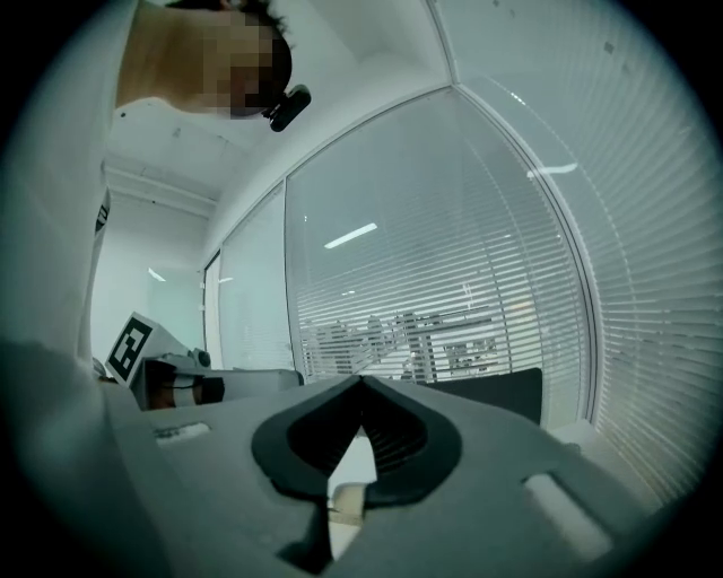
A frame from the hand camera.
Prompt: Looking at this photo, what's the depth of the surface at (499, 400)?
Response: Looks like 35.8 centimeters.

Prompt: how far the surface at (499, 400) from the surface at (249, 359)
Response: Around 136.8 centimeters.

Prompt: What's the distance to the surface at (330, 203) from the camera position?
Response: 78.1 centimeters from the camera.

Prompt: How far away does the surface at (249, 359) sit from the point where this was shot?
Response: The surface at (249, 359) sits about 101.4 centimeters away.

